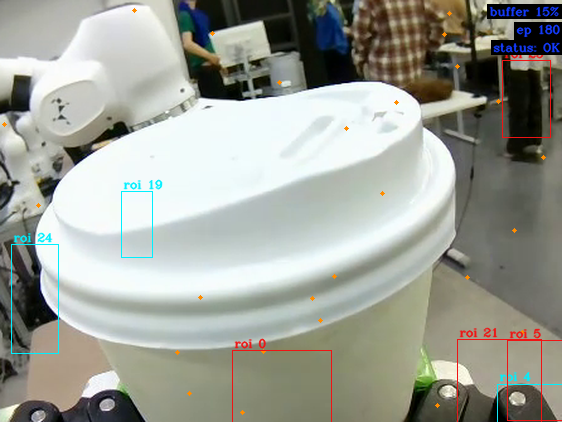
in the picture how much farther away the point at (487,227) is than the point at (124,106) The point at (487,227) is 2.25 metres farther back.
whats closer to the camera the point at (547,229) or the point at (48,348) I'd say the point at (48,348).
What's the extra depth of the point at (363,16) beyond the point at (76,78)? Around 1.91 metres, I think.
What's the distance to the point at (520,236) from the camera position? Its depth is about 2.52 metres.
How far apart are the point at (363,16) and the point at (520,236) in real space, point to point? Roughly 1.57 metres in a straight line.
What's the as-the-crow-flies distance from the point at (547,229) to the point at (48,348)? Around 2.73 metres.
